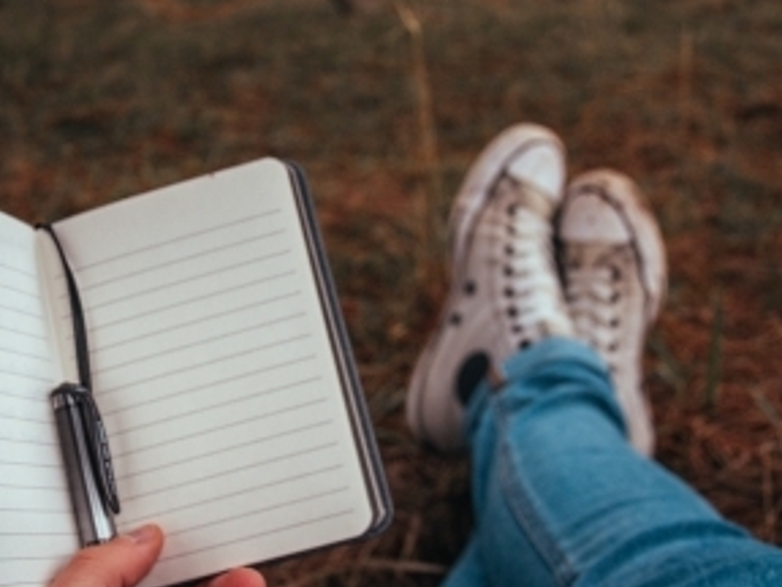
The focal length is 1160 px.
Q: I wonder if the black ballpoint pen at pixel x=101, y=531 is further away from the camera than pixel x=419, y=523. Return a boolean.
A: False
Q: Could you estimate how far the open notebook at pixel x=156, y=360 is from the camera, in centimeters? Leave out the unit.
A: 41.1
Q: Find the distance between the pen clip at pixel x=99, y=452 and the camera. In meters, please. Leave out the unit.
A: 0.385
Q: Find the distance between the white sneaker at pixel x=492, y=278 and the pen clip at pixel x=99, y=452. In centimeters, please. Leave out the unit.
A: 40.1
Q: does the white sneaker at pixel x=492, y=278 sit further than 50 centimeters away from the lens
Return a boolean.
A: True
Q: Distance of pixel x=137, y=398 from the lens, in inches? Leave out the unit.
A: 16.0
